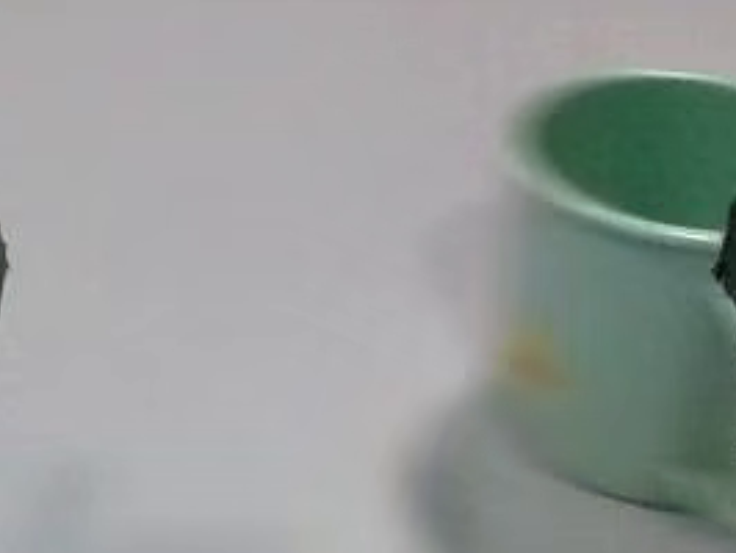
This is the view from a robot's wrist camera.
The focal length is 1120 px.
How far back from the lens is the surface at <610, 485>, in cm?
Looking through the camera, the surface at <610, 485> is about 27.7 centimetres away.
How far back from the lens is the surface at <134, 493>, in cm?
Looking through the camera, the surface at <134, 493> is about 28.1 centimetres away.
How far back from the lens is the surface at <552, 175>, in cm?
Looking through the camera, the surface at <552, 175> is about 26.9 centimetres away.
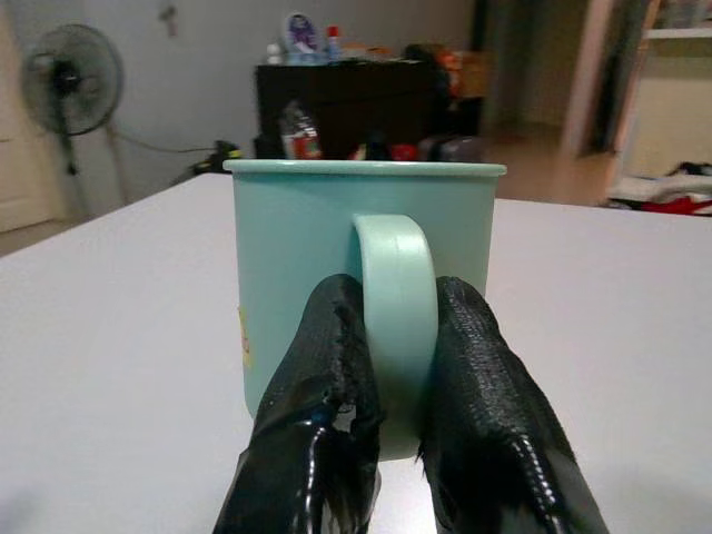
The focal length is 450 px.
How far back from the lens is the surface at <144, 513>, in cm?
Looking through the camera, the surface at <144, 513> is about 23.4 centimetres away.
How far back from the lens is the surface at <372, 473>, in cm?
Looking through the camera, the surface at <372, 473> is about 6.6 centimetres away.
How far back from the lens is the surface at <671, 494>, in cm?
Looking through the camera, the surface at <671, 494> is about 23.5 centimetres away.
